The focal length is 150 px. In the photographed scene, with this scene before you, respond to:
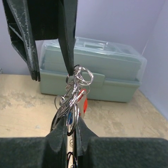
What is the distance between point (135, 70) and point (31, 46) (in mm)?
541

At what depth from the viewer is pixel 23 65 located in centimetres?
74.3

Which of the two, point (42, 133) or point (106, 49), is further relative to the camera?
point (106, 49)

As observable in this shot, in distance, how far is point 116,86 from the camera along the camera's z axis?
624mm

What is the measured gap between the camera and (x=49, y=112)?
55.0cm

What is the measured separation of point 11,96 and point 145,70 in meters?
0.682

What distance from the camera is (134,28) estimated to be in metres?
0.786

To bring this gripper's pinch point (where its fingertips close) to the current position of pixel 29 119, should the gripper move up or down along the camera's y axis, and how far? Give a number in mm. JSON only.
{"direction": "down", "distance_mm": 92}

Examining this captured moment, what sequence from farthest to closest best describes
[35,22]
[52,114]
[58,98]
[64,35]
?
[58,98]
[52,114]
[35,22]
[64,35]

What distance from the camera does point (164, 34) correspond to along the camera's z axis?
0.738 m

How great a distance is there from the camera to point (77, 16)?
2.270ft

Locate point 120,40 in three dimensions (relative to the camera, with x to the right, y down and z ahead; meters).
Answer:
(0.189, -0.225, 0.803)

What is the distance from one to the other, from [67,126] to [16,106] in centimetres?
49.5

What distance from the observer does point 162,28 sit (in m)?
0.749

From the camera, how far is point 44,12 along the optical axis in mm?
174

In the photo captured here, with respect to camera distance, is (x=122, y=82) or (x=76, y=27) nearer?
(x=122, y=82)

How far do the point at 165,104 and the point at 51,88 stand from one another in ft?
1.686

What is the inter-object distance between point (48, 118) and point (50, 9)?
41.2 centimetres

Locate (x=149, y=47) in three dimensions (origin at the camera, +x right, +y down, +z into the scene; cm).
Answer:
(34.1, -19.3, 82.6)

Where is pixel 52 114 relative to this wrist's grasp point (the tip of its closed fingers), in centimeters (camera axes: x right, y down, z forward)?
(-10.3, 8.3, 39.4)

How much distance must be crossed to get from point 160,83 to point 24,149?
0.801 metres

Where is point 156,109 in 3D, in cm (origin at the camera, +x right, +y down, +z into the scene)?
(32.7, 11.7, 70.7)

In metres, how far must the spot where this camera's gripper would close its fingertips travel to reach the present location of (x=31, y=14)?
0.120

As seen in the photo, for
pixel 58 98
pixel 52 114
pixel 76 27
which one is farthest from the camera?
pixel 76 27

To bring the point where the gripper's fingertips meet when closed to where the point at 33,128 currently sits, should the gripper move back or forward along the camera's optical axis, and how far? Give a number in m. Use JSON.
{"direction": "forward", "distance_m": 0.325}

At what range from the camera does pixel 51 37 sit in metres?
0.196
